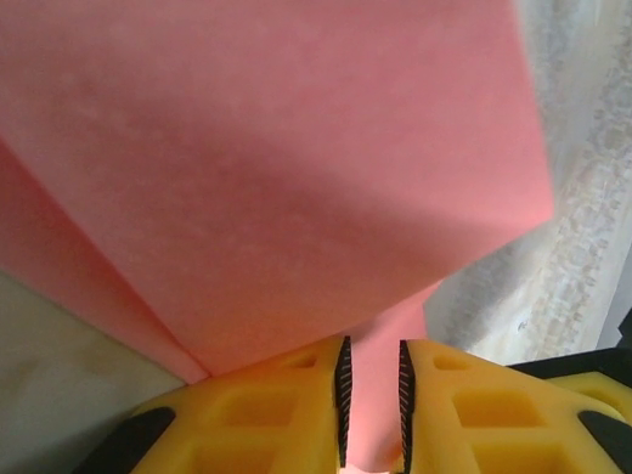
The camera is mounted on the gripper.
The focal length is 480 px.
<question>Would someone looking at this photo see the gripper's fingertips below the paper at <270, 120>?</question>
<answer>Yes.</answer>
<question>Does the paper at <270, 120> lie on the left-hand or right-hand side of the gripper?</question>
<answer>I'm going with left.</answer>
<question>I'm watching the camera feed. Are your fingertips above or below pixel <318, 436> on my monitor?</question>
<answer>In the photo, the fingertips are above pixel <318, 436>.</answer>
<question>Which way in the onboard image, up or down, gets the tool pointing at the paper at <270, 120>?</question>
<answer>The gripper should go up.</answer>
